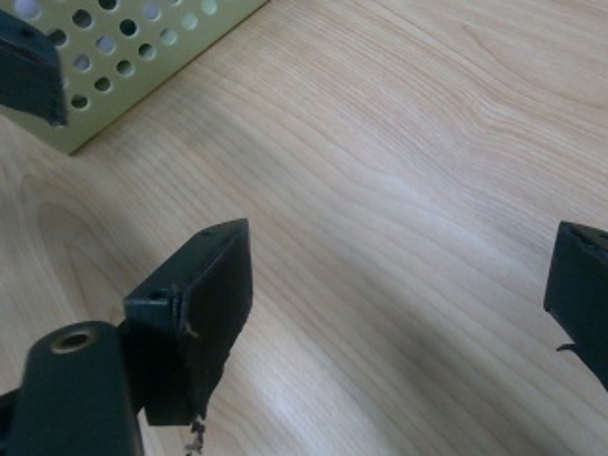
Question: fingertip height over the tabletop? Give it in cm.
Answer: 5.6 cm.

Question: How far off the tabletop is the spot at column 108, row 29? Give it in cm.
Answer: 4.2 cm.

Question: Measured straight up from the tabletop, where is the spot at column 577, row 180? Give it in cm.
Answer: 0.0 cm.

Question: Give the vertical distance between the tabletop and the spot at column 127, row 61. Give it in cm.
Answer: 2.3 cm.

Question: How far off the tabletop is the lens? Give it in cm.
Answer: 15.9 cm.

